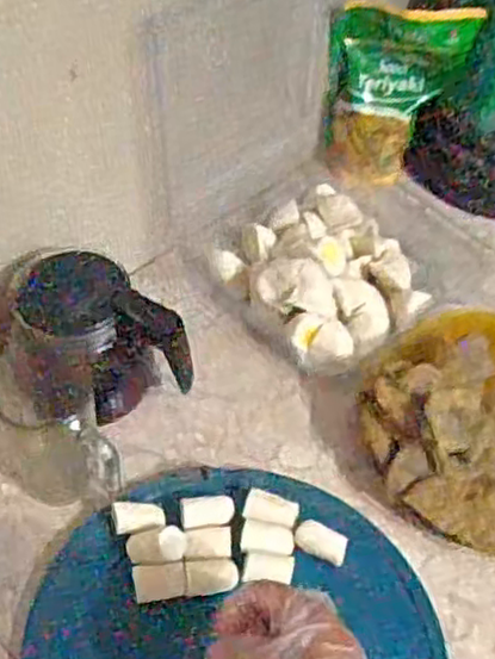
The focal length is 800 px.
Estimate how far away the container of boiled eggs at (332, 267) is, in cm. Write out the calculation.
Edges: (265, 212), (372, 351)
True size ≈ 16.9 cm
Size in pixels = √((372 − 265)² + (351 − 212)²) = 175 px
Depth = focal length × true size / size in pixels = 800 × 16.9 / 175 = 77.3 cm
